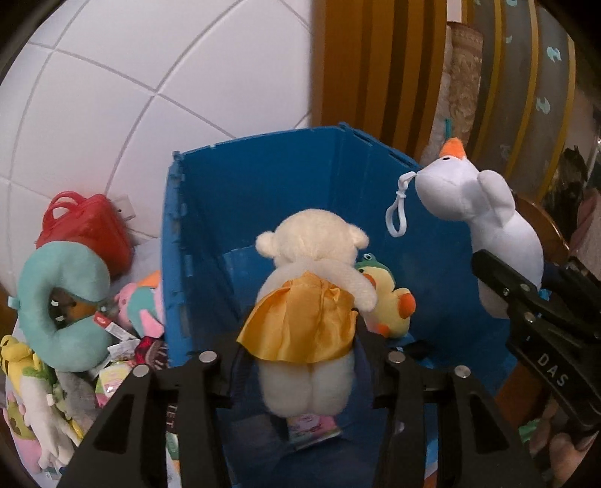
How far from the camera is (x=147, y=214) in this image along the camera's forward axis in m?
0.612

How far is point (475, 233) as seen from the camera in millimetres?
117

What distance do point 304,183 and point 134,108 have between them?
1.699ft

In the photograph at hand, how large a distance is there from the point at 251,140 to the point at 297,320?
463 mm

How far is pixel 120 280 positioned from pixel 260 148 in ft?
1.787

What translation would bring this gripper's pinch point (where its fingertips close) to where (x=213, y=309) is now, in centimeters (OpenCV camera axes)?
(-9.7, 2.8, 11.3)

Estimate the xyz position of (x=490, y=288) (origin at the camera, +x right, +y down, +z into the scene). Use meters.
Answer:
(0.114, 0.021, 0.101)

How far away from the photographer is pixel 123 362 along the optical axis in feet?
1.087

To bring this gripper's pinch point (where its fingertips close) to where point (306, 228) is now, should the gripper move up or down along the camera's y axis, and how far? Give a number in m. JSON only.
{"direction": "up", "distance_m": 0.048}

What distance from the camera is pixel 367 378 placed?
6.9cm

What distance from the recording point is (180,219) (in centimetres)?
23.8

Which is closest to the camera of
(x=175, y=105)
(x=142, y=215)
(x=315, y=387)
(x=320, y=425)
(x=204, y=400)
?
(x=204, y=400)

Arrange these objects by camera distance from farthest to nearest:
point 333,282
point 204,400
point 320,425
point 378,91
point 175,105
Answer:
point 378,91, point 175,105, point 320,425, point 333,282, point 204,400

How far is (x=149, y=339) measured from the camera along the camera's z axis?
0.332m

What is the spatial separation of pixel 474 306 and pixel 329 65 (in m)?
0.629

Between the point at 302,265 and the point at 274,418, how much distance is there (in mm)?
296

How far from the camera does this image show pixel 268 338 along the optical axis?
82 millimetres

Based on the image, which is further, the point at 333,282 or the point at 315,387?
the point at 333,282

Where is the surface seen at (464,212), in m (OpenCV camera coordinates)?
(0.095, -0.024, 0.106)

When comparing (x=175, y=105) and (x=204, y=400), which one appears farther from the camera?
(x=175, y=105)

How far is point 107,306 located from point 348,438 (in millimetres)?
553

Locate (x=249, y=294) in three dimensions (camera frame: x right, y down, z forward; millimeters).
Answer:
(-115, 92, 519)

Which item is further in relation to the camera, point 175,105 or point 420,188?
point 175,105

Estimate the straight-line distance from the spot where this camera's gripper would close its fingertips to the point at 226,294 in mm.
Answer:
291

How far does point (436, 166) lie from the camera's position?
4.49 inches

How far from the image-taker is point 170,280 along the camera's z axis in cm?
17.2

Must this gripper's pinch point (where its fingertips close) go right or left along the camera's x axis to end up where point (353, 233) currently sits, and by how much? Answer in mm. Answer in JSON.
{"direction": "right", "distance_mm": 29}
